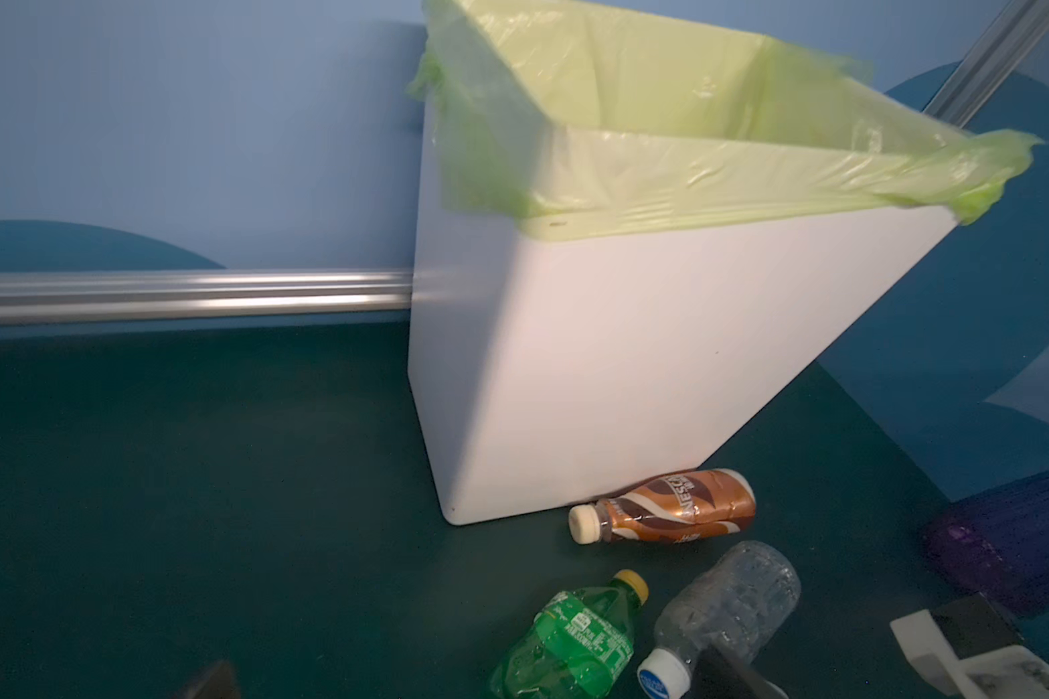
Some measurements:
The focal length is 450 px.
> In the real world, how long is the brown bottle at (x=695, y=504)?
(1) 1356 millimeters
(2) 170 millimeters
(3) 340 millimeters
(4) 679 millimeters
2
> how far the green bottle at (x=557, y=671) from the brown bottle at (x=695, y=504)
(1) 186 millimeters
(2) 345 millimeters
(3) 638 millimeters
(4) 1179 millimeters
1
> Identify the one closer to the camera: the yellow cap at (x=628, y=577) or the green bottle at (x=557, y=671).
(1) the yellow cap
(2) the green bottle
2
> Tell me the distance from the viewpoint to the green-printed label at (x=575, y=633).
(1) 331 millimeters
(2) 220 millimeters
1
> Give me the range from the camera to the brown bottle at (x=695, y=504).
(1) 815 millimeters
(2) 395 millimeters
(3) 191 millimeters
2
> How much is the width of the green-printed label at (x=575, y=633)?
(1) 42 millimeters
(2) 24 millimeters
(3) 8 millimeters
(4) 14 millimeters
1
